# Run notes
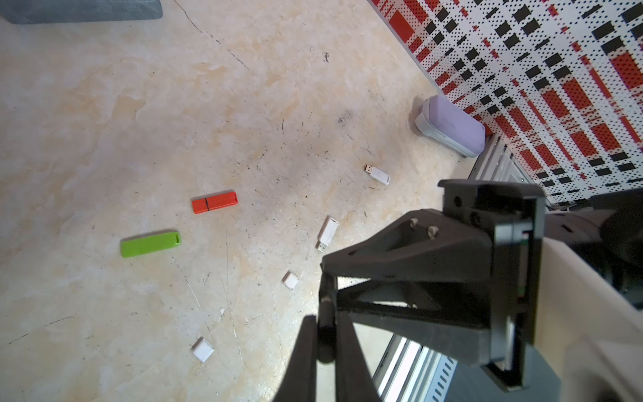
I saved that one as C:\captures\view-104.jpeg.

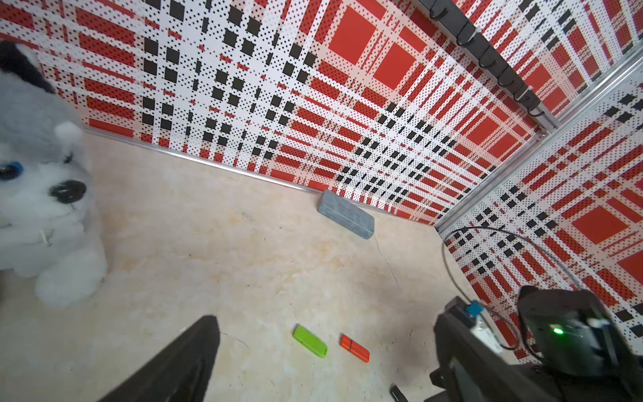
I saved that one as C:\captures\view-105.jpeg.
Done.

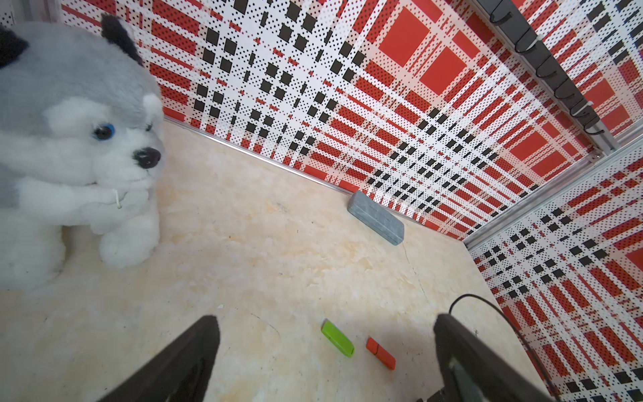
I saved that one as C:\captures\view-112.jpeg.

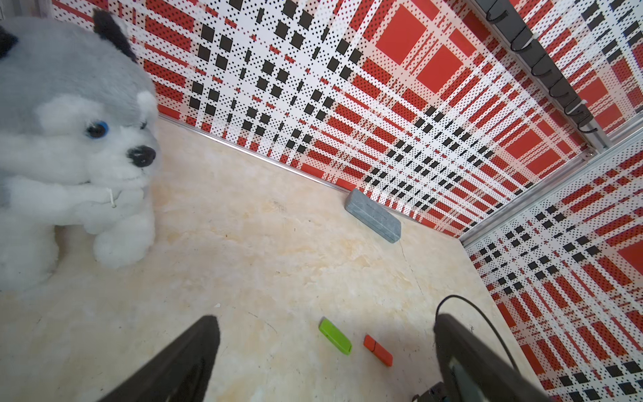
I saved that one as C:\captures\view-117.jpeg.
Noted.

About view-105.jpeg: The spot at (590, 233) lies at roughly 59.1 centimetres from the camera.
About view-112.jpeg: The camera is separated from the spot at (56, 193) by 19.0 centimetres.
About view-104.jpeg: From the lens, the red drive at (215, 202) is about 30.8 centimetres away.
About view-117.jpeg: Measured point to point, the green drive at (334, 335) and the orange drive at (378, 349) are 8.4 centimetres apart.
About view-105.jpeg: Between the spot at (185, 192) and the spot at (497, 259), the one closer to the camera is the spot at (185, 192).
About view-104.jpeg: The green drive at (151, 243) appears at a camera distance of 27.2 centimetres.
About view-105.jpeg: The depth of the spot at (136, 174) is 39.8 centimetres.
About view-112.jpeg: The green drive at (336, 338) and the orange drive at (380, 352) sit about 8.6 centimetres from each other.
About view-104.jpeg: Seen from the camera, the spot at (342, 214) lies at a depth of 38.9 centimetres.
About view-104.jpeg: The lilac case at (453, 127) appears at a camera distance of 48.0 centimetres.
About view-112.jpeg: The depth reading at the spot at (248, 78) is 45.7 centimetres.
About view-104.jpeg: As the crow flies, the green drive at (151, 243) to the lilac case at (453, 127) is 55.8 centimetres.
